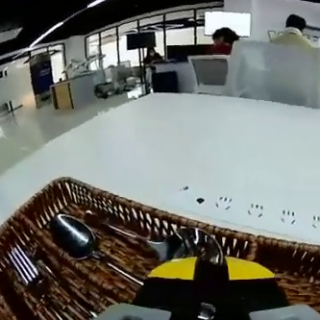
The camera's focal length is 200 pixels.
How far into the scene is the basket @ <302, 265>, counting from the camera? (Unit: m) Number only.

0.124

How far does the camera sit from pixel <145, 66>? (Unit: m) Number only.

3.750

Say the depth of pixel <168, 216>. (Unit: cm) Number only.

17.5

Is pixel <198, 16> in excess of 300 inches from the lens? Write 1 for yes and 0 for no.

0

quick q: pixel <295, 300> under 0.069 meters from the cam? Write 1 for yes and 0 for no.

0

